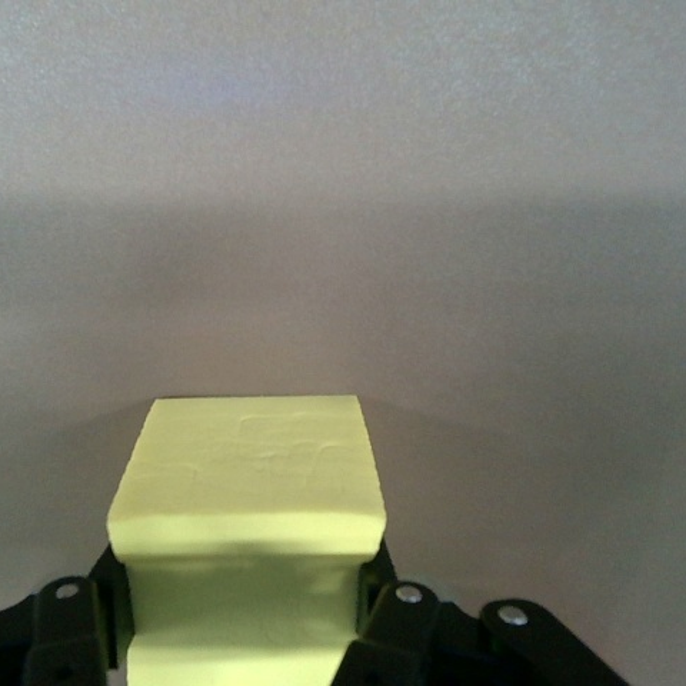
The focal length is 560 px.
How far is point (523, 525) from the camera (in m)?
0.19
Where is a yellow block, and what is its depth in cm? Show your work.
Position in the image: (246, 515)
Endpoints: (110, 540), (379, 540)
Apparent span = 379 - 110 = 269 px
Real span ≈ 5.9 cm
Distance from the camera = focal length · real span / apparent span = 560 · 5.9 / 269 = 12.3 cm
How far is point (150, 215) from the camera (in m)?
0.15
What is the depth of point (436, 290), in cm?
16.0
